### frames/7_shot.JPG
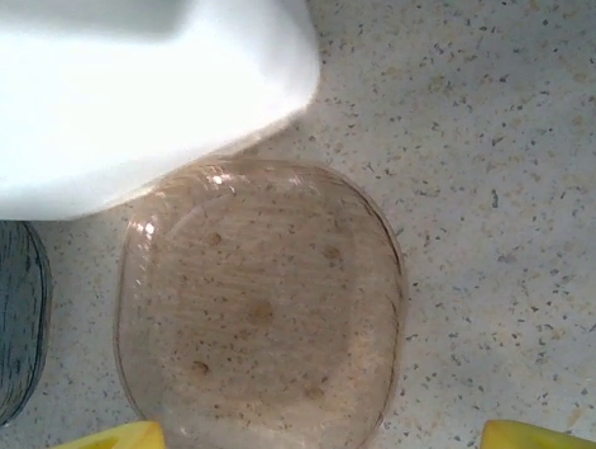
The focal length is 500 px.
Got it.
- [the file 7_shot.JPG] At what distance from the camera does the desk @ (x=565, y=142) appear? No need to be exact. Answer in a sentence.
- The desk @ (x=565, y=142) lies at roughly 20 centimeters from the camera.
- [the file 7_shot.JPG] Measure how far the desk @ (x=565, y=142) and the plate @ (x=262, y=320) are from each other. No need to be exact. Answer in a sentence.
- The distance from the desk @ (x=565, y=142) to the plate @ (x=262, y=320) is 15 centimeters.
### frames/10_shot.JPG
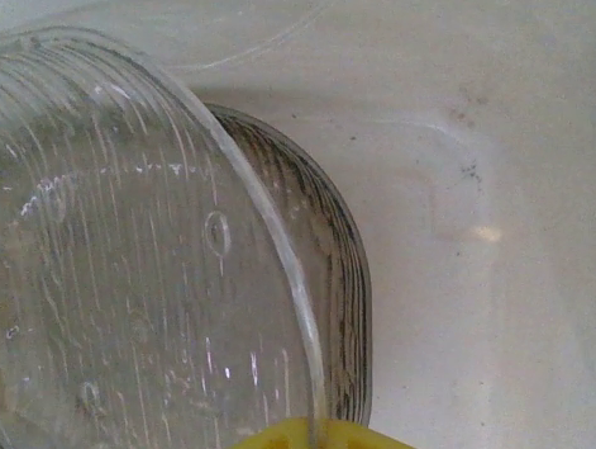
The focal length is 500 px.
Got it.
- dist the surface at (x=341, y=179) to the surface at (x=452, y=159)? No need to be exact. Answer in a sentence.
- The surface at (x=341, y=179) and the surface at (x=452, y=159) are 4 centimeters apart.
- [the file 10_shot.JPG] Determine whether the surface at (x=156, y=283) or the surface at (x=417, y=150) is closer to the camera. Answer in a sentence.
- When the surface at (x=156, y=283) and the surface at (x=417, y=150) are compared by distance to the camera, the closer is the surface at (x=156, y=283).
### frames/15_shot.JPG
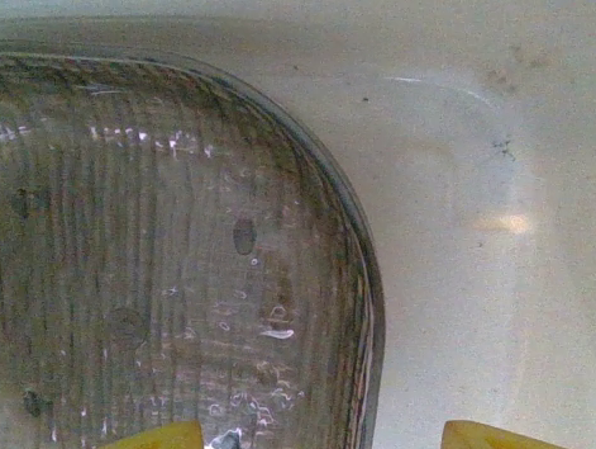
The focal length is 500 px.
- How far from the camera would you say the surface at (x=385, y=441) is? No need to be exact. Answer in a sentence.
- The estimated depth of the surface at (x=385, y=441) from the camera is 16 centimeters.
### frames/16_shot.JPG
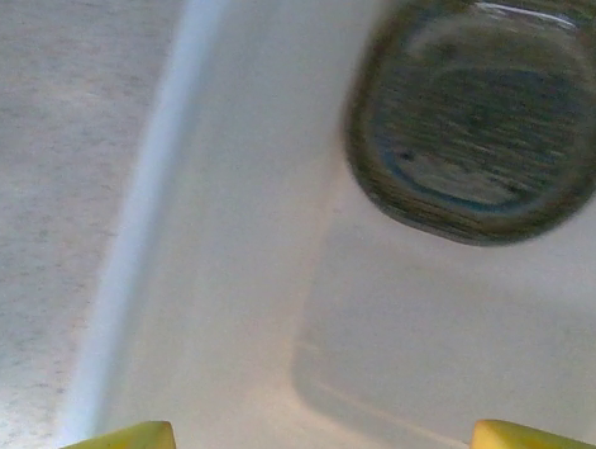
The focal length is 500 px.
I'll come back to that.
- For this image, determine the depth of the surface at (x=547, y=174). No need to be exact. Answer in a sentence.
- The camera is separated from the surface at (x=547, y=174) by 28 centimeters.
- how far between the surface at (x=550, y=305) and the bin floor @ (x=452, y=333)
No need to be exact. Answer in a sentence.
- Taking depth into account, the surface at (x=550, y=305) and the bin floor @ (x=452, y=333) are 6 centimeters apart.
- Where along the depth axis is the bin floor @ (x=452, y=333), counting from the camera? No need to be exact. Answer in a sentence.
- In this image, the depth of the bin floor @ (x=452, y=333) is roughly 30 centimeters.
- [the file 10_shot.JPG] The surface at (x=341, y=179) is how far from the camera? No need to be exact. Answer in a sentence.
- The surface at (x=341, y=179) appears at a camera distance of 17 centimeters.
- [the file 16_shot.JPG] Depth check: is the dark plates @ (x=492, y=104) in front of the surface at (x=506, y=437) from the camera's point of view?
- No.
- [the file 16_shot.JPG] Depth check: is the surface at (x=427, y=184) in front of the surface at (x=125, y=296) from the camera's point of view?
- No.
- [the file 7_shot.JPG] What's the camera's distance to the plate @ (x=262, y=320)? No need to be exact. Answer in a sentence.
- The plate @ (x=262, y=320) has a depth from the camera of 24 centimeters.
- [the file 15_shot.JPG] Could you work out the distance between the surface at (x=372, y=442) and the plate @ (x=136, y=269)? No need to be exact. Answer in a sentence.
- distance from the surface at (x=372, y=442) to the plate @ (x=136, y=269) is roughly 9 centimeters
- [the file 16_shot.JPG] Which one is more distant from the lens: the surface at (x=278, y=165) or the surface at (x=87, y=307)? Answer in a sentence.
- Between the surface at (x=278, y=165) and the surface at (x=87, y=307), the greater distance from the camera belongs to the surface at (x=87, y=307).
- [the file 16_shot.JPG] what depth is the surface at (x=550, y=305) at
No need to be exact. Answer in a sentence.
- Looking through the camera, the surface at (x=550, y=305) is about 28 centimeters away.
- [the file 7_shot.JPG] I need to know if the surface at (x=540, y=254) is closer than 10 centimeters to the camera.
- No.
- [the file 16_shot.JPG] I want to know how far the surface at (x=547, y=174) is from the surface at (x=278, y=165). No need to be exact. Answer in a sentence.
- Going straight from the surface at (x=547, y=174) to the surface at (x=278, y=165) covers 15 centimeters.
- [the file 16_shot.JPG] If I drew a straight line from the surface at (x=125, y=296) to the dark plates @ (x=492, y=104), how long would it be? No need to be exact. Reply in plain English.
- Straight-line distance, the surface at (x=125, y=296) to the dark plates @ (x=492, y=104): 23 centimeters.
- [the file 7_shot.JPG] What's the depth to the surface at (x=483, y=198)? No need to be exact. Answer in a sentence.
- Looking through the camera, the surface at (x=483, y=198) is about 21 centimeters away.
